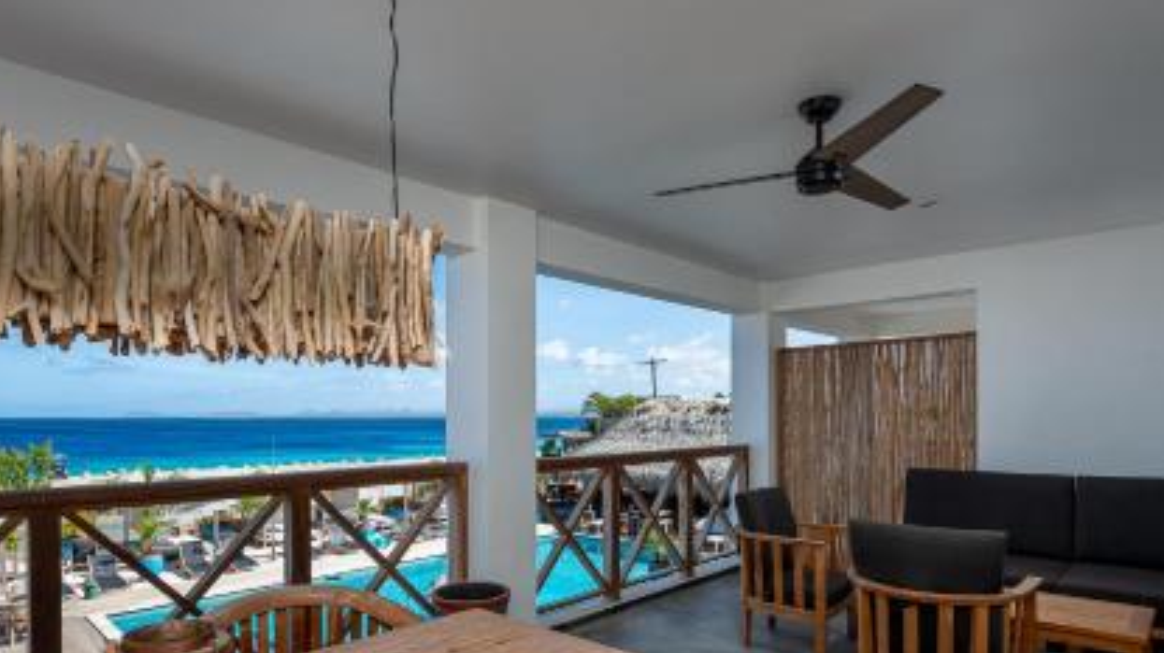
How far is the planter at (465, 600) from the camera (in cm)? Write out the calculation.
Opposite edges: (431, 598), (510, 596)
True size ≈ 38.7 cm
Size in pixels = √((510 - 431)² + (598 - 596)²) = 79 px
Focal length ≈ 660 px
Depth = focal length · true size / size in pixels = 660 · 38.7 / 79 = 323.3 cm
